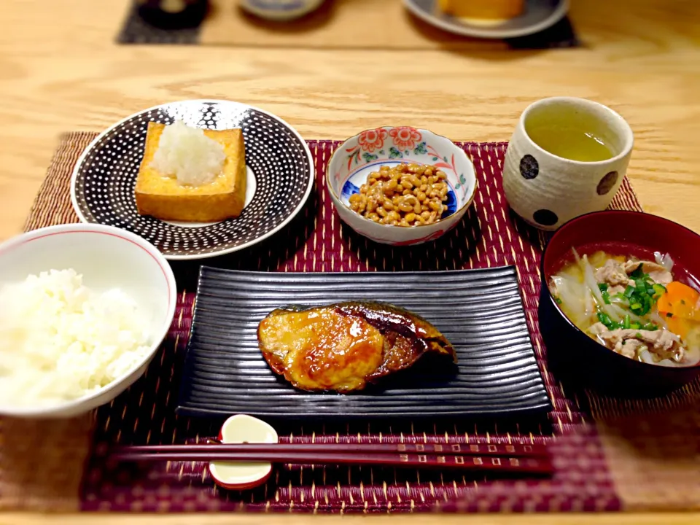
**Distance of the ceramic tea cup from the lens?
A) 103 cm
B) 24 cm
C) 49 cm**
C)

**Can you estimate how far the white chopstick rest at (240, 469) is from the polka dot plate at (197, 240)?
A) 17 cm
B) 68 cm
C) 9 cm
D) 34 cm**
A)

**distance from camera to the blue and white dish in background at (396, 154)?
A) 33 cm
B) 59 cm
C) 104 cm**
B)

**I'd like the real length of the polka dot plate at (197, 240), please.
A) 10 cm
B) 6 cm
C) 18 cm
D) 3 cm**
C)

